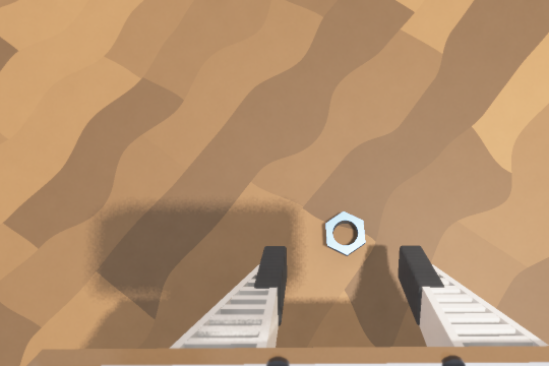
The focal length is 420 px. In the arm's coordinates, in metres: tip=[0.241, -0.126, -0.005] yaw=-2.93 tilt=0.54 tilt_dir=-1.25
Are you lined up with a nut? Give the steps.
Nut: pixel (350, 221)
Where the gripper would land: (342, 268)
Gap right in the image ≈ 0.004 m
Gap up in the image ≈ 0.020 m
Image right, in the arm's axes = (cos(yaw), sin(yaw)) = (cos(-2.93), sin(-2.93)) = (-0.978, -0.210)
Image up, in the arm's axes = (-sin(yaw), cos(yaw)) = (0.210, -0.978)
Move = gap right · image right + gap up · image up = 0.004 · (-0.978, -0.210) + 0.020 · (0.210, -0.978) = (0.000, -0.020) m
New position = tip + move = (0.241, -0.126) + (0.000, -0.020) = (0.241, -0.146) m
Length of the move = √(0.000² + (-0.020)²) = 0.02000 m
Lined up (within 0.02 m)? 0.02000 ≥ 0.02, so no
